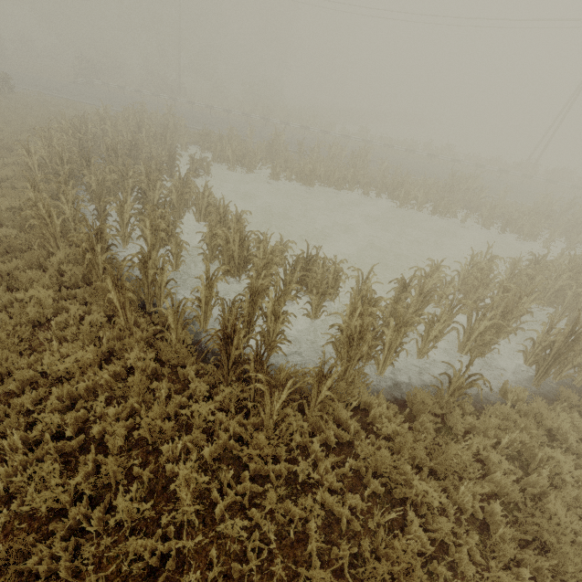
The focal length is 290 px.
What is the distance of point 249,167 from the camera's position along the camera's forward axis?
17122mm

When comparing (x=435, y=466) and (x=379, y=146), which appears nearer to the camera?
(x=435, y=466)

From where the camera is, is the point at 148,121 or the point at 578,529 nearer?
the point at 578,529

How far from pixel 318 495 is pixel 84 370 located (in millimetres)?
4467

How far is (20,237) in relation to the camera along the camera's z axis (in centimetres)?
811

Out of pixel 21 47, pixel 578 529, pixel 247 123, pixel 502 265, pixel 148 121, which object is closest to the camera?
pixel 578 529

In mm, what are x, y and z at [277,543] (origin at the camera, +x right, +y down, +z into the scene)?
(-184, 3373, 3918)

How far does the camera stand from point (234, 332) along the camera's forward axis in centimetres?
476

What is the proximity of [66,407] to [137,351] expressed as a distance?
4.29ft

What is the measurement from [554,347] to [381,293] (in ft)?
15.0

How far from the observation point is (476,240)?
51.1ft

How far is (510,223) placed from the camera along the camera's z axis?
15.4 metres

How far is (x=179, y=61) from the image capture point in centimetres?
3346

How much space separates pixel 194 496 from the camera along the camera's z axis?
165 inches

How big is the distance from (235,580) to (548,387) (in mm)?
7792

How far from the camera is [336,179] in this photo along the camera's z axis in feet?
57.6

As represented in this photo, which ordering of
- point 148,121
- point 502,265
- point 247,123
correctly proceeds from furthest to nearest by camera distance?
1. point 247,123
2. point 148,121
3. point 502,265

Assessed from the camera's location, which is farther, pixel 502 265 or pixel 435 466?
pixel 502 265

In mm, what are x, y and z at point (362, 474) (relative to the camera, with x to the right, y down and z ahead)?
(1158, 2984, 4762)

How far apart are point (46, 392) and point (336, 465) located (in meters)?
5.10

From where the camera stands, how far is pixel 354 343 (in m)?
5.49
